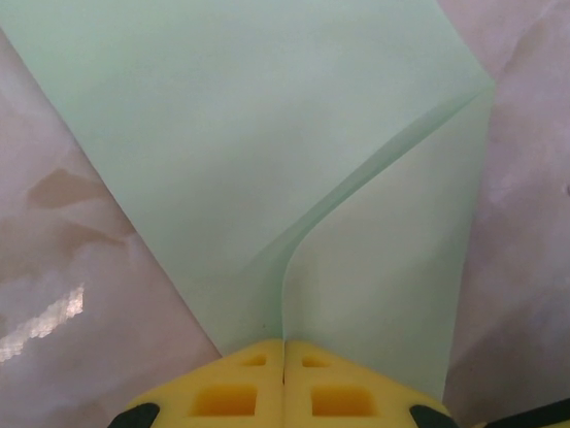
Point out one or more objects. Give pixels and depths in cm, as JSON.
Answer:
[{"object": "marbled table", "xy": [31, 272], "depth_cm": 8.1}]

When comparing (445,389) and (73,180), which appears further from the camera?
(445,389)

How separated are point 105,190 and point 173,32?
38 millimetres

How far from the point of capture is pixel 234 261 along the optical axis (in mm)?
92

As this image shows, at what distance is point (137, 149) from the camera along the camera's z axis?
3.43 inches

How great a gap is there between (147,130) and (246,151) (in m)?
0.022

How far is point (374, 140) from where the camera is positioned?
0.338ft

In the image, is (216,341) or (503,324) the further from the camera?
(503,324)

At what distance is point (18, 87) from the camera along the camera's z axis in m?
0.081

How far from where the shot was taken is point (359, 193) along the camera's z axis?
0.333 feet

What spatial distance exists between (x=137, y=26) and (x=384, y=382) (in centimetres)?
8.8

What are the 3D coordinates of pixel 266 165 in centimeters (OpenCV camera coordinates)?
(-0.4, -1.1, 9.5)

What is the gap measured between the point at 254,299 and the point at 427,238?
49mm

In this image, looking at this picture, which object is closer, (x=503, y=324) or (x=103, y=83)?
(x=103, y=83)

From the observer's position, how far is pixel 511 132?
11.7 centimetres

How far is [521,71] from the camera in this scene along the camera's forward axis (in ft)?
0.389

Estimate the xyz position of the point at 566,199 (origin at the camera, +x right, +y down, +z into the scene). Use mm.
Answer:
(86, -4, 123)

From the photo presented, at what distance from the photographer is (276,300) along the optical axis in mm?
95
